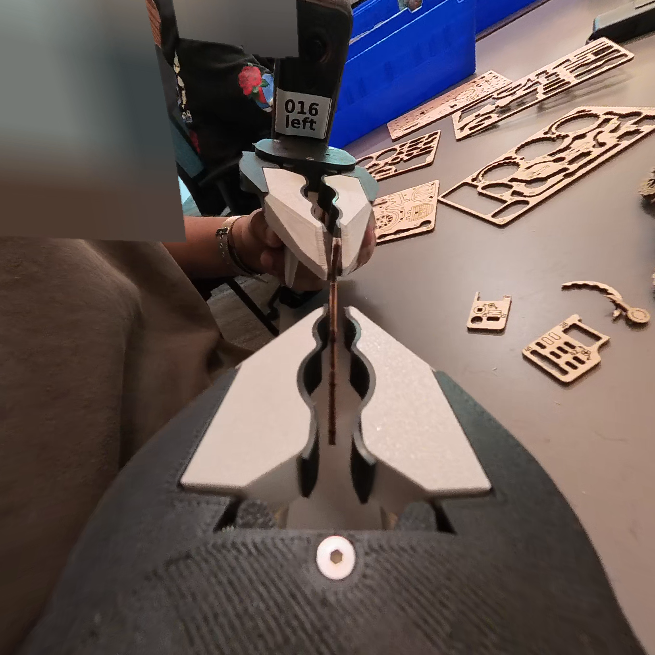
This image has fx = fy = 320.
### Determine the distance from the point at (x=510, y=328) to the point at (x=318, y=419). Give it in centimeters.
~13.3 centimeters

### What's the camera's distance to the point at (x=96, y=378)? Give it in centimeters.
~19.4 centimeters

### So how far away from us is the point at (x=305, y=85) in this picture? Give it in centimeters.
~22.2 centimeters

### Let me check the distance from the point at (x=305, y=85) to the point at (x=195, y=273). Give it in centimeters.
~22.7 centimeters

### How long would a straight line from the point at (x=62, y=309) to the point at (x=28, y=490) be? Give it in centimeters.
~10.1 centimeters

### I want to know how far the point at (x=28, y=490) is from the camera. Give it in centimeters.
~14.7 centimeters

### The point at (x=510, y=328) or the point at (x=195, y=273), which one's closer?
the point at (x=510, y=328)

### Tell me the distance from the viewpoint to the point at (x=318, y=419). Give it in centimeters.
~20.9 centimeters

